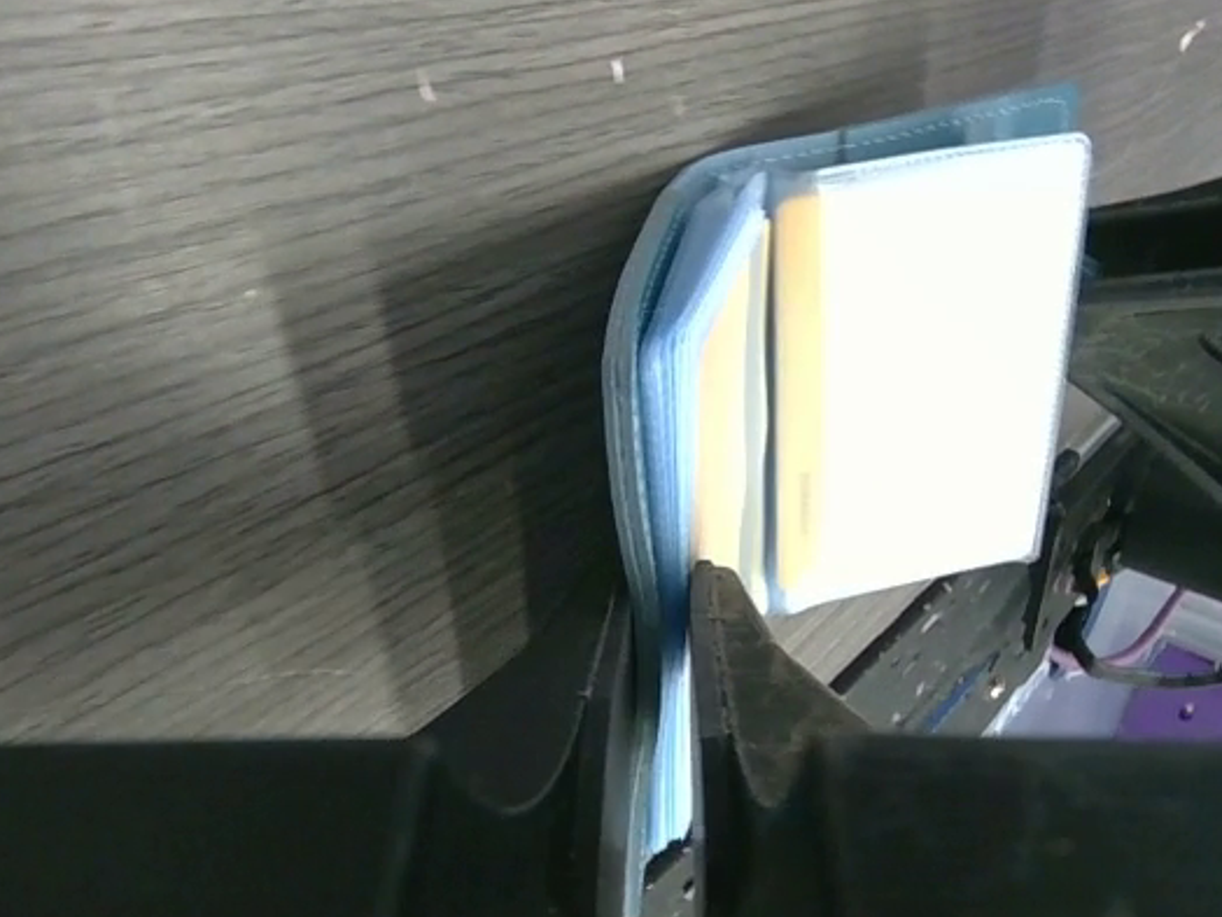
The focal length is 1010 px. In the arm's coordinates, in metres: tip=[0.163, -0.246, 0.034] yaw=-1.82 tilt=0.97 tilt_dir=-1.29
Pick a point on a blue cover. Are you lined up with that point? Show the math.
Blue cover: at (633, 451)
Where the gripper would land if lowered straight down: (533, 529)
Gap right in the image: about -0.011 m, ignoring height (the point only appears right of the landing spot because of the viewpoint)
Gap up in the image: about 0.027 m
Image right, in the arm's axes = (cos(yaw), sin(yaw)) = (cos(-1.82), sin(-1.82)) = (-0.247, -0.969)
Image up, in the arm's axes = (-sin(yaw), cos(yaw)) = (0.969, -0.247)
Move = gap right * image right + gap up * image up = -0.011 * (-0.247, -0.969) + 0.027 * (0.969, -0.247) = (0.029, 0.004) m
Goal = tip + move = (0.163, -0.246) + (0.029, 0.004) = (0.192, -0.242) m
Distance to move = sqrt(0.029^2 + 0.004^2) = 0.029 m
Lined up (within 0.02 m)? 0.029 >= 0.02, so no
